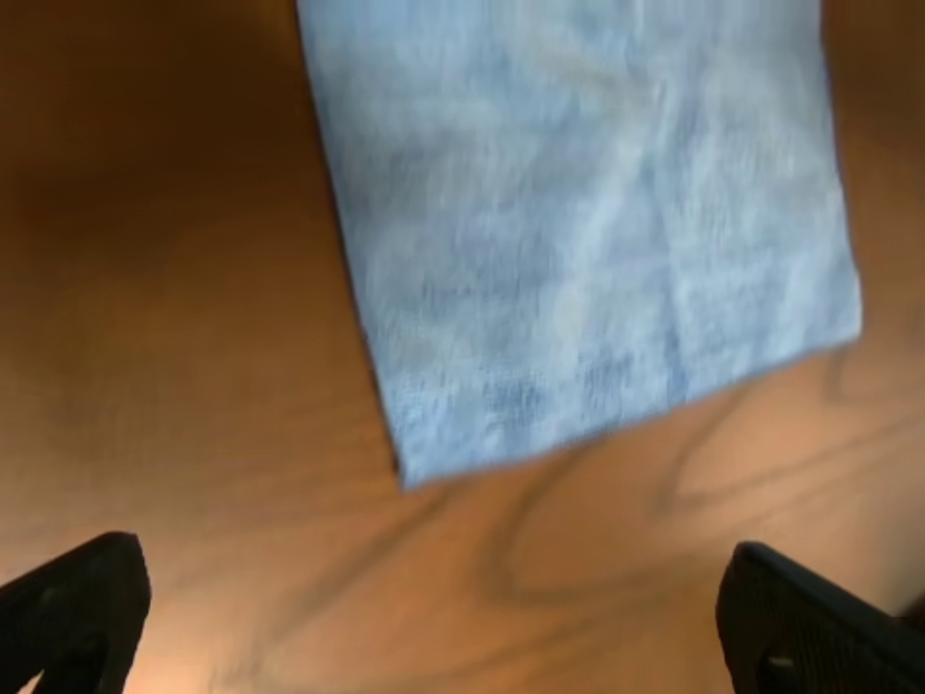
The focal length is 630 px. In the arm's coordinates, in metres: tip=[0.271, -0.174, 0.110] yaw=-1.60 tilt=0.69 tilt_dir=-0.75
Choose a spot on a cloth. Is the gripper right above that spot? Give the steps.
Cloth: at (581, 143)
Spot straight below the gripper: (246, 465)
Error right in the picture ≈ 0.132 m
Error up in the picture ≈ 0.126 m
Picture right, in the arm's axes = (cos(yaw), sin(yaw)) = (cos(-1.60), sin(-1.60)) = (-0.029, -1.000)
Picture up, in the arm's axes = (-sin(yaw), cos(yaw)) = (1.000, -0.029)
Move = error right × picture right + error up × picture up = 0.132 × (-0.029, -1.000) + 0.126 × (1.000, -0.029) = (0.122, -0.136) m
Target = tip + move = (0.271, -0.174) + (0.122, -0.136) = (0.393, -0.310) m
Length of the move = √(0.122² + (-0.136)²) = 0.183 m
Lined up (within 0.02 m)? 0.183 ≥ 0.02, so no
